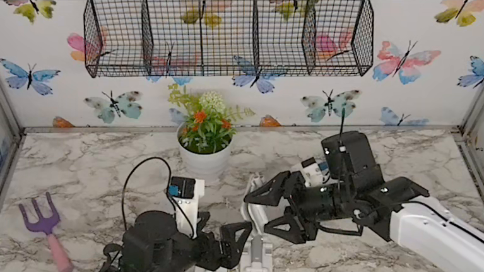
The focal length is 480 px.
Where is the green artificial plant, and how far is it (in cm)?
(210, 129), 98.3 cm
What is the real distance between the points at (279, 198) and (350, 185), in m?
0.12
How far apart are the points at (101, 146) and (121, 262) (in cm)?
61.5
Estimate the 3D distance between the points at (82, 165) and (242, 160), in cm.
39.3
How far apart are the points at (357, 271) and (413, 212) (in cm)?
43.1
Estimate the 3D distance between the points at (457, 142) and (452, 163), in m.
0.09
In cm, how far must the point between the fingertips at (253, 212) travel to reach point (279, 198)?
8.3
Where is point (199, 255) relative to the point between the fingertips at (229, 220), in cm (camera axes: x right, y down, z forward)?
-4.7, 4.5, -8.6
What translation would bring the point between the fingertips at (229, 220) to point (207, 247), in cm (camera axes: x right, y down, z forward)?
-3.5, 3.1, -9.8
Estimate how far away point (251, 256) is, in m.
0.98
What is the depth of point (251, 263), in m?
0.96
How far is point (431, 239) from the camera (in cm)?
56.1
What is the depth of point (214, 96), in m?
1.06
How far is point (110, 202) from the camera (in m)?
1.09
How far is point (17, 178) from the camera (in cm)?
114.8
